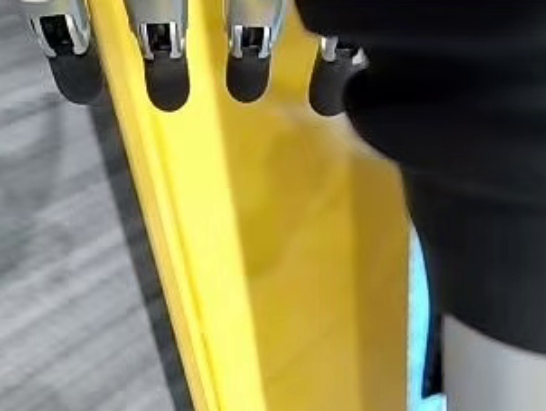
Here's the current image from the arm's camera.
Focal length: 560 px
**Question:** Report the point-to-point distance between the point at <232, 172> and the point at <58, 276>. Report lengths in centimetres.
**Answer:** 29.4

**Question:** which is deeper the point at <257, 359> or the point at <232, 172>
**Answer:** point at <257, 359>

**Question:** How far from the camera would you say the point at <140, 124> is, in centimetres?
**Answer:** 55.1

